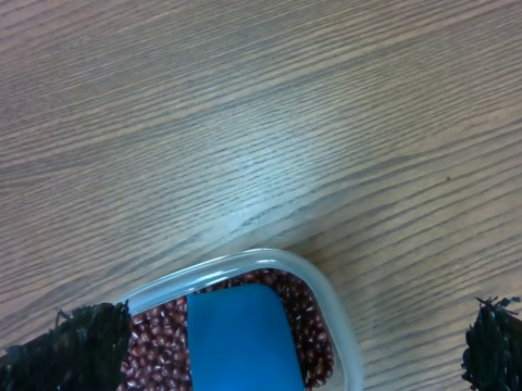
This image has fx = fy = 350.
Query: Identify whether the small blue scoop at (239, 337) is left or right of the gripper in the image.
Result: left
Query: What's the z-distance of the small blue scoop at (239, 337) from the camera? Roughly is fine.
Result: Estimated at 7 inches.
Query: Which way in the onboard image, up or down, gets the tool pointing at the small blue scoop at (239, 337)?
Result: Move down in the image.
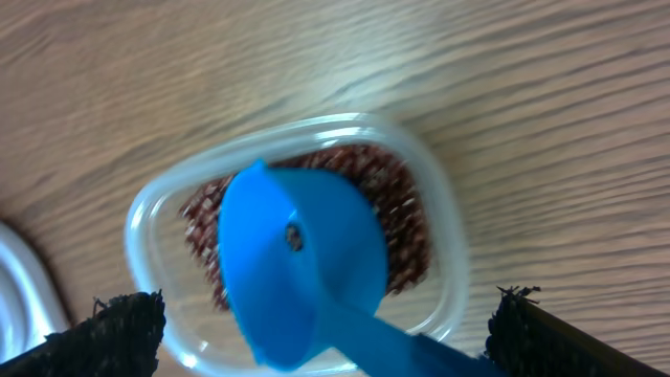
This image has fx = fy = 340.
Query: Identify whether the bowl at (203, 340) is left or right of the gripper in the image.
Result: left
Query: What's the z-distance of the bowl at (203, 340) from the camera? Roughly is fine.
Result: Estimated at 10 inches.
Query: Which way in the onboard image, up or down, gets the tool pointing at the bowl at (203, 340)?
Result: Move down in the image.
